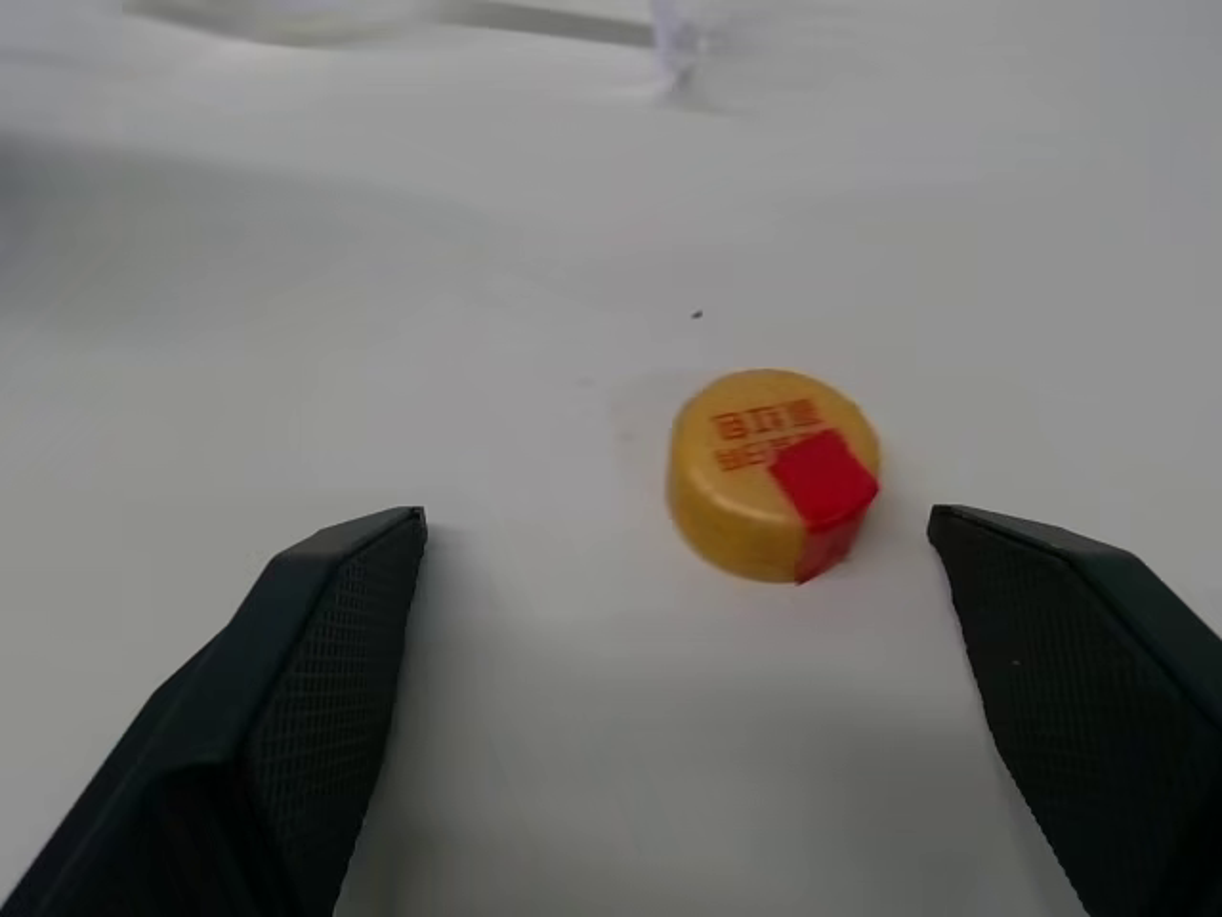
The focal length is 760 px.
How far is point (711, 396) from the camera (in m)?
0.102
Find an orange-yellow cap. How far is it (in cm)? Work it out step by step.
Position in the image: (774, 453)
Edge pixels: (763, 580), (783, 371)
Apparent span = sqrt((783 - 763)^2 + (580 - 371)^2) = 210 px
True span ≈ 2.9 cm
Distance from the camera = focal length * true span / apparent span = 760 * 2.9 / 210 = 10.5 cm
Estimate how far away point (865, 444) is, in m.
0.098
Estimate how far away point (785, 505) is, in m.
0.094
